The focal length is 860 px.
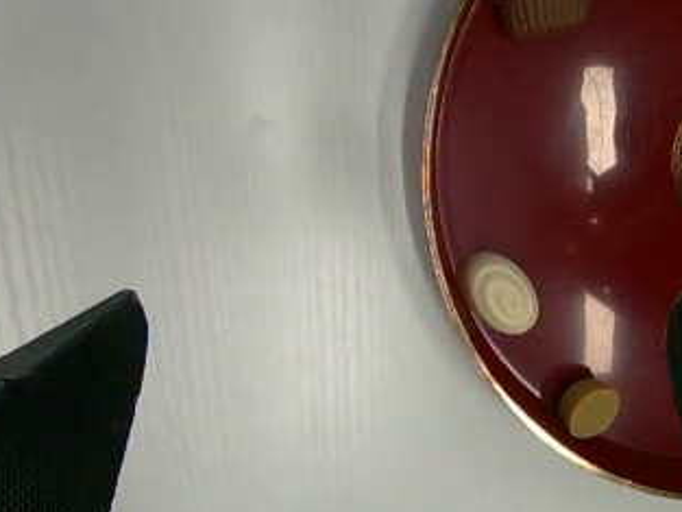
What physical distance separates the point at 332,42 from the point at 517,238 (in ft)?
0.362

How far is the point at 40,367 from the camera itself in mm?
115

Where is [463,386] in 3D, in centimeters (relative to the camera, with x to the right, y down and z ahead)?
(5.3, 5.6, 36.8)

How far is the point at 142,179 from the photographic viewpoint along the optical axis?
33.6 cm

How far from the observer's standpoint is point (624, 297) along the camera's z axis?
1.197ft

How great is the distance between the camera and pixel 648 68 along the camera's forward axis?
1.134ft

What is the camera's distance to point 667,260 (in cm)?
36.4

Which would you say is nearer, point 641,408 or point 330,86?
point 330,86

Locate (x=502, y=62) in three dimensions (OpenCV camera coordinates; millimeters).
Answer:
(65, -78, 336)

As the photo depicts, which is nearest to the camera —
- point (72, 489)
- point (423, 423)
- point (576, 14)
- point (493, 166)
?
point (72, 489)

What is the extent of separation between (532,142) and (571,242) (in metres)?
0.047

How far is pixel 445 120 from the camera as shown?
1.106 ft

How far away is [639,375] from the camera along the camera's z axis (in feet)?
1.224

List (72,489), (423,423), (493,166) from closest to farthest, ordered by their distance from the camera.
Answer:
(72,489) < (493,166) < (423,423)

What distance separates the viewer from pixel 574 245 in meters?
0.358

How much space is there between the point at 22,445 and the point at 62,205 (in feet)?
0.782

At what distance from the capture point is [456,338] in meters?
0.363

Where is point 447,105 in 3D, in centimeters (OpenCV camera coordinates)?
(4.3, -6.0, 33.6)

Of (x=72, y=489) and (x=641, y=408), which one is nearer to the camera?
(x=72, y=489)

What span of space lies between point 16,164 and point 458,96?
17.0 cm

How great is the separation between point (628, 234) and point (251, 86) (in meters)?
0.170

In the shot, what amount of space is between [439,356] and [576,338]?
61 millimetres

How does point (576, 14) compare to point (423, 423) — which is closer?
point (576, 14)
